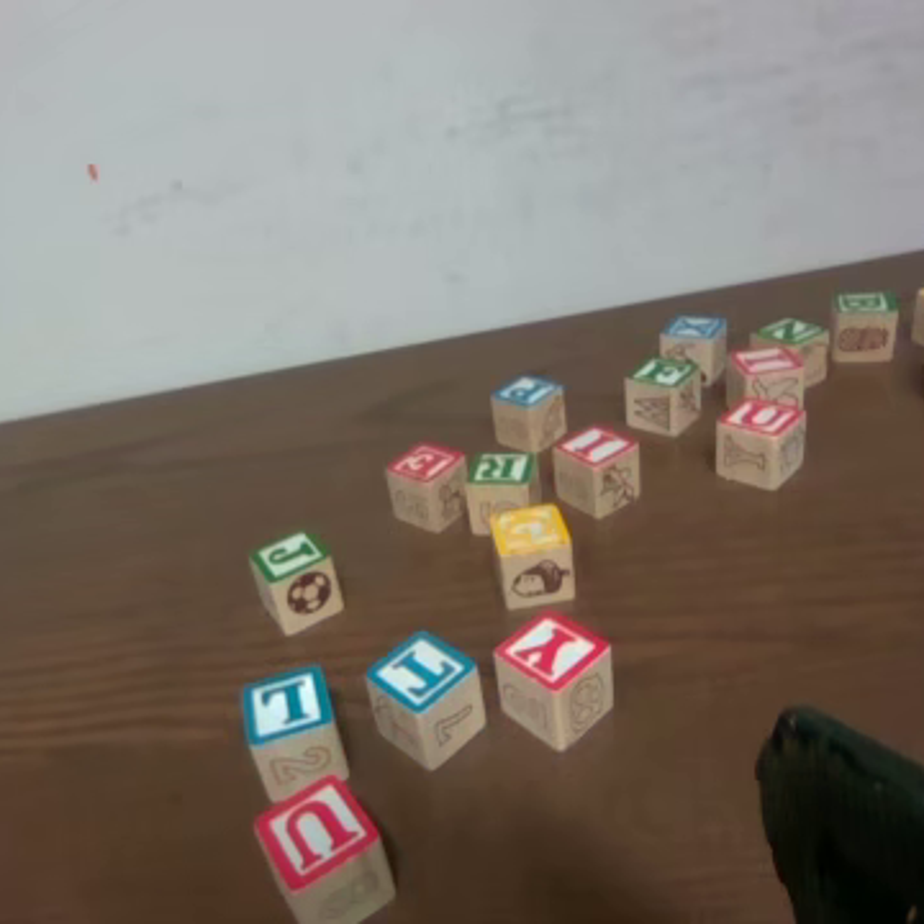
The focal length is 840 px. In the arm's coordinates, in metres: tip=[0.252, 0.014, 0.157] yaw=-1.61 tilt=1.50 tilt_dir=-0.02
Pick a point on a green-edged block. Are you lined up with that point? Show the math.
Green-edged block: at (299, 550)
Spot straight below the gripper: below the picture
Offset right in the picture ≈ -0.050 m
Offset up in the picture ≈ 0.238 m
Picture right, in the arm's axes = (cos(yaw), sin(yaw)) = (cos(-1.61), sin(-1.61)) = (-0.039, -0.999)
Picture up, in the arm's axes = (-sin(yaw), cos(yaw)) = (0.999, -0.039)
Move = offset right · picture right + offset up · picture up = -0.050 · (-0.039, -0.999) + 0.238 · (0.999, -0.039) = (0.240, 0.041) m
Goal = tip + move = (0.252, 0.014) + (0.240, 0.041) = (0.492, 0.055) m
Distance to move = √(0.240² + 0.041²) = 0.243 m
Lined up (within 0.02 m)? 0.243 ≥ 0.02, so no
